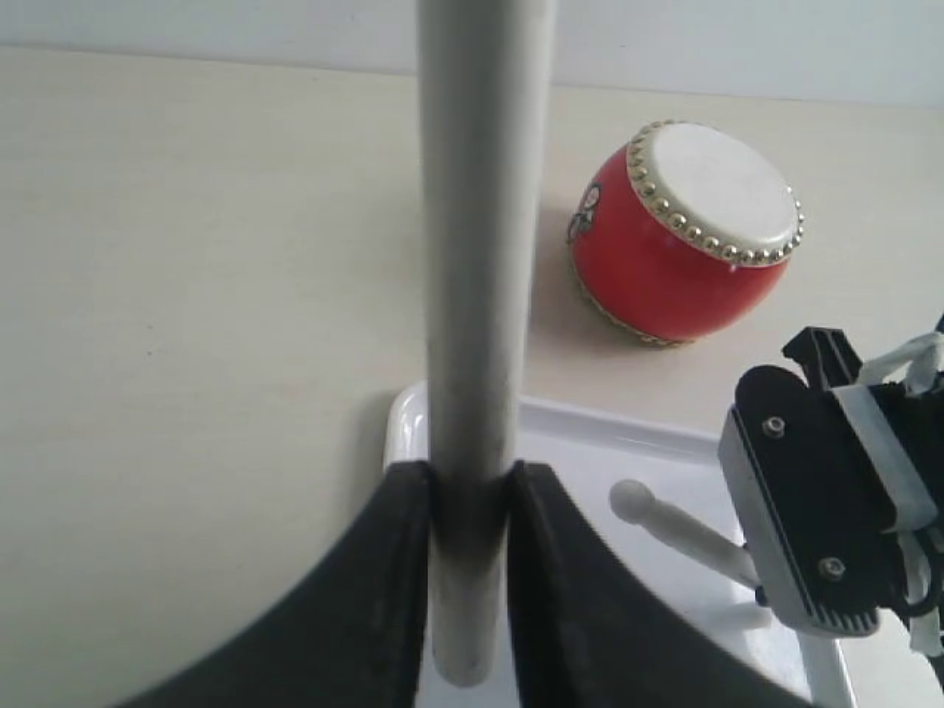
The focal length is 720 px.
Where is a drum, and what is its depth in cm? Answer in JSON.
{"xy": [686, 229], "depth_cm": 43.7}
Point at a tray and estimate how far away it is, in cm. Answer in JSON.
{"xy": [592, 449], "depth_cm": 43.6}
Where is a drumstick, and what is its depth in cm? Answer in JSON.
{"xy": [483, 50], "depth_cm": 7.2}
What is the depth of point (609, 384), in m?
0.475
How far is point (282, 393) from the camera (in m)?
0.399
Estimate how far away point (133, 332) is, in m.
0.396
